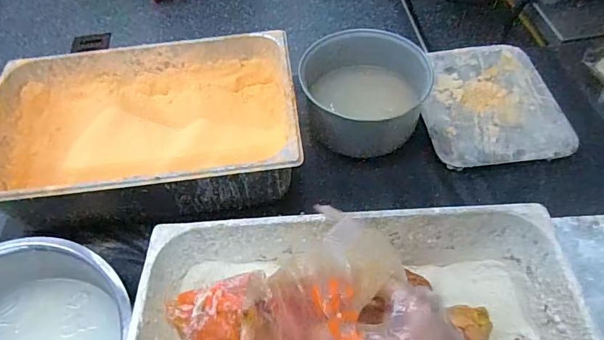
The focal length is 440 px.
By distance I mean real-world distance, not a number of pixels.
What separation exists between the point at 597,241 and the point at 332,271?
0.525m

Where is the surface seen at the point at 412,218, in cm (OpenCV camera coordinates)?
(14.7, 6.4, 58.3)

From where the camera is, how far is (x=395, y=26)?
2.284m

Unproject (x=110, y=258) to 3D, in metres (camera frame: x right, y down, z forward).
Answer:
(-0.322, 0.149, 0.739)

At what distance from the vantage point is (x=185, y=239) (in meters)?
0.597

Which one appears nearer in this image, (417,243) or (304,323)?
(304,323)

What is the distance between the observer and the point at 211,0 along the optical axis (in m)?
2.483

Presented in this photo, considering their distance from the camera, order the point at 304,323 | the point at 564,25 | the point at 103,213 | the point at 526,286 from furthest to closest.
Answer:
the point at 564,25 → the point at 103,213 → the point at 526,286 → the point at 304,323

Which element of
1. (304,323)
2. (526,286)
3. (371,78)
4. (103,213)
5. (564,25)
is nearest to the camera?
(304,323)

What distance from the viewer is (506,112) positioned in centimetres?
83.0

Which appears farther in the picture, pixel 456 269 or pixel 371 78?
pixel 371 78

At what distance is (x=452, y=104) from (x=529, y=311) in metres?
0.404

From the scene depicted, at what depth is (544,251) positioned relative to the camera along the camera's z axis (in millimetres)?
558

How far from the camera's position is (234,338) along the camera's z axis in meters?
0.320

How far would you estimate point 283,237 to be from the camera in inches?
23.92

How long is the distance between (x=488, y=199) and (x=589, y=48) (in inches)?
18.05

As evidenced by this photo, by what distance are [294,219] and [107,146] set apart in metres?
0.440

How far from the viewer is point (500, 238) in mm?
613

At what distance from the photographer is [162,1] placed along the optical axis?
2.483 metres

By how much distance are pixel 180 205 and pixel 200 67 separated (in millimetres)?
293

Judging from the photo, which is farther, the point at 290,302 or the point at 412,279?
the point at 412,279

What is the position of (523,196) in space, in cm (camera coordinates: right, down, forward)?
(37.8, 4.5, 75.0)

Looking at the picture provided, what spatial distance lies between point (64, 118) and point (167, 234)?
40.0 cm
